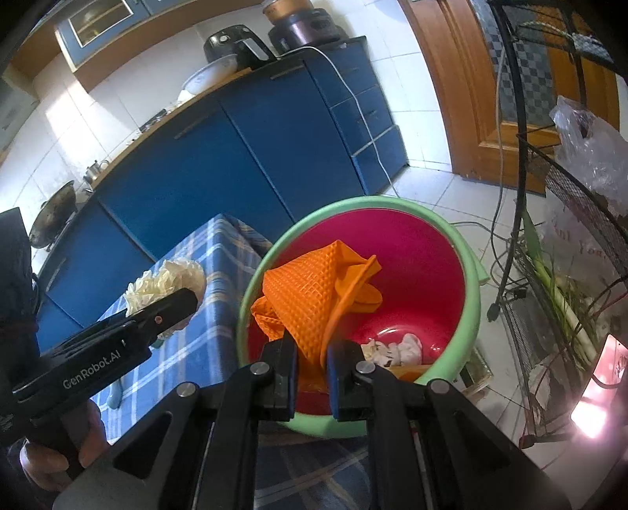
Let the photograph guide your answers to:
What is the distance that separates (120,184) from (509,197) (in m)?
1.425

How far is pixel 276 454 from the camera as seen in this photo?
5.79 inches

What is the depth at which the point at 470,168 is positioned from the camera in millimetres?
878

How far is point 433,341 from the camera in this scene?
336 millimetres

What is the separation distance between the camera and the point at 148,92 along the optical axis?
2.415 ft

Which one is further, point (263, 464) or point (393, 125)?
point (393, 125)

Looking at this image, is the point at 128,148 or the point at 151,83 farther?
the point at 151,83

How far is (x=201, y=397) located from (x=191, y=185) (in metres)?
0.707

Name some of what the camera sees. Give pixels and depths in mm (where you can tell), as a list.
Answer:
- bin [467, 283]: 146 mm
- orange waffle-textured cloth [310, 294]

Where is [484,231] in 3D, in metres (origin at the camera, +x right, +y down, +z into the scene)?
(0.659, -0.108, 0.740)

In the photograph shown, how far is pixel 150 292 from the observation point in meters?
0.133

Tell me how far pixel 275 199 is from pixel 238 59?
552mm

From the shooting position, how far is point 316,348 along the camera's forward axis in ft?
0.325

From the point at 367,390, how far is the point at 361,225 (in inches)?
9.29

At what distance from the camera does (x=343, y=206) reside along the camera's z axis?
0.278 m

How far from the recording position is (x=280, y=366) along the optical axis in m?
0.084

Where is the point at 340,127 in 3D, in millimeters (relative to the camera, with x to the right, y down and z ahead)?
(119, -542, 882)

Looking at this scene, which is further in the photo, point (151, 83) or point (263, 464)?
point (151, 83)
